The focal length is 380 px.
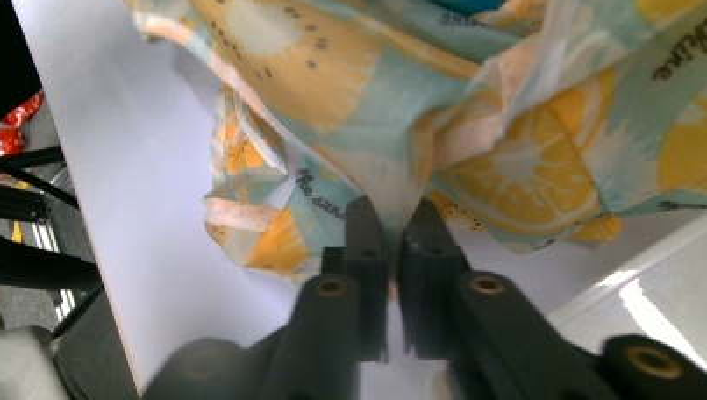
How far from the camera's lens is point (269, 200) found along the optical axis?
0.182m

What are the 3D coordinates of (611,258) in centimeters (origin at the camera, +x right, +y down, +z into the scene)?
(9.2, 2.1, 13.5)

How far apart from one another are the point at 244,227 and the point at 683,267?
0.170 meters

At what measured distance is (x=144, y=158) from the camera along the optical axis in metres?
0.240

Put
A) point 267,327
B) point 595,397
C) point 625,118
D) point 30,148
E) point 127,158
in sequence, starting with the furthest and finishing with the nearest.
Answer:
point 30,148
point 127,158
point 267,327
point 625,118
point 595,397

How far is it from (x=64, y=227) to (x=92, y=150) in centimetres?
132.9

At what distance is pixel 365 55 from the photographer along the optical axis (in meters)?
0.086

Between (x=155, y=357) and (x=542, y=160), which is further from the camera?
(x=155, y=357)

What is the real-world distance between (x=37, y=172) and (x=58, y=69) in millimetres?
1464

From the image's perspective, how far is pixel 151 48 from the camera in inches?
10.22

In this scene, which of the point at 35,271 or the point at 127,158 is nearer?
the point at 127,158

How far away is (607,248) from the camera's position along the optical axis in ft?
0.447

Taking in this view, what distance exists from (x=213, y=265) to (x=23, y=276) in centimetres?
40.5

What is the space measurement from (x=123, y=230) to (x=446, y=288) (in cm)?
22.4

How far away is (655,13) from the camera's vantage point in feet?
0.211

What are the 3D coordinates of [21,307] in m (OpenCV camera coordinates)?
(-1.138, 0.370, 1.298)

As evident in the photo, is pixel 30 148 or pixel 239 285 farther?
pixel 30 148

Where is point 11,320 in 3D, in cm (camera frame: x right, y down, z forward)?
(-118.2, 41.5, 130.7)

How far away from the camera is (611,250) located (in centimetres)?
13.6

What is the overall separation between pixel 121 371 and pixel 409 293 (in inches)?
14.00

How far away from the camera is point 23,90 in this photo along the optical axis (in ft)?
4.208

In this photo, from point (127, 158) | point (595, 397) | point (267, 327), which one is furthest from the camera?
point (127, 158)

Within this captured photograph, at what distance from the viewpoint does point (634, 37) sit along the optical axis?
67mm
